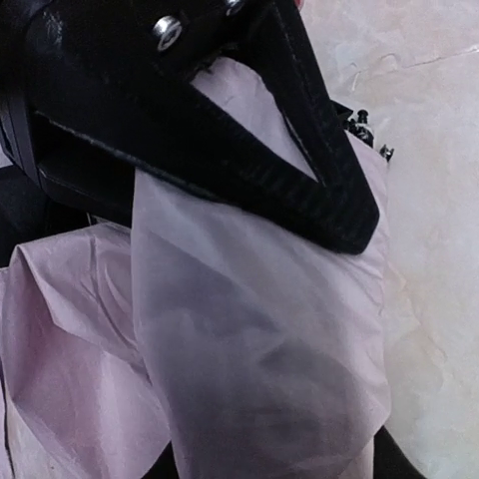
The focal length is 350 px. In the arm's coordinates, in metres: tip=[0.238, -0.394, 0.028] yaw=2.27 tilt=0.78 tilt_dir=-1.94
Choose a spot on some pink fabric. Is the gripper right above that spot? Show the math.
Pink fabric: pixel (210, 331)
Going straight down, the gripper lands at: (304, 399)
Gap right in the picture ≈ 0.005 m, after correcting for the viewing angle (in raw pixels, the point is left of the landing spot)
Gap up in the picture ≈ 0.027 m
Picture right, in the arm's axes = (cos(yaw), sin(yaw)) = (cos(2.27), sin(2.27)) = (-0.644, 0.765)
Picture up, in the arm's axes = (-sin(yaw), cos(yaw)) = (-0.765, -0.644)
Move = gap right × picture right + gap up × picture up = 0.005 × (-0.644, 0.765) + 0.027 × (-0.765, -0.644) = (-0.024, -0.014) m
Goal = tip + move = (0.238, -0.394) + (-0.024, -0.014) = (0.214, -0.408) m
Distance to move = √((-0.024)² + (-0.014)²) = 0.028 m
Lined up (within 0.02 m)? 0.028 ≥ 0.02, so no
